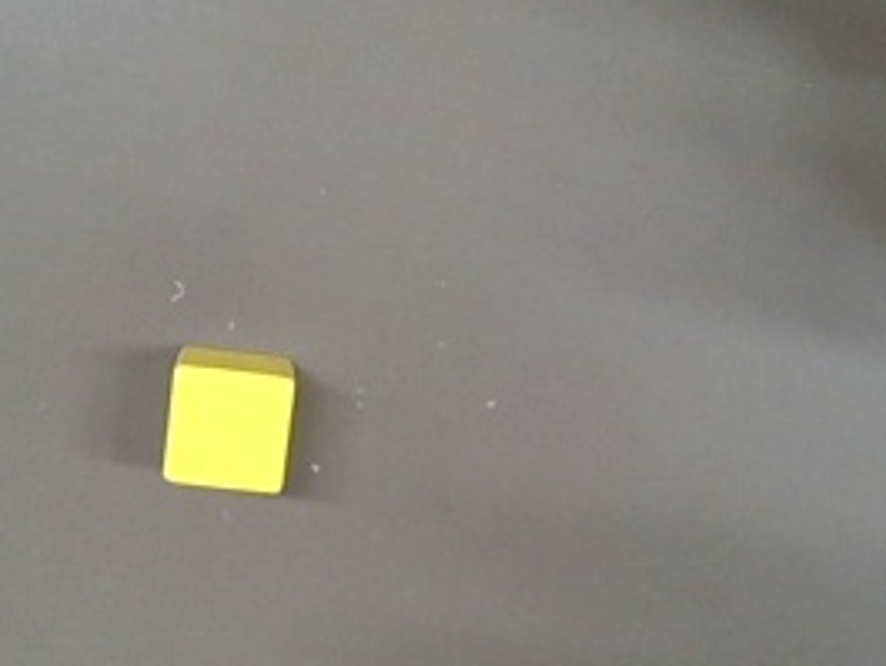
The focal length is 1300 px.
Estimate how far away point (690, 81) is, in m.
0.564
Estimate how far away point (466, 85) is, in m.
0.561
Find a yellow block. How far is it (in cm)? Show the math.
Position in the image: (229, 423)
Endpoints: (223, 486), (236, 353)
Apparent span = √((236 - 223)² + (486 - 353)²) = 134 px
True span ≈ 5.6 cm
Distance from the camera = focal length × true span / apparent span = 1300 × 5.6 / 134 = 54.3 cm
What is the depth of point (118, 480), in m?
0.582
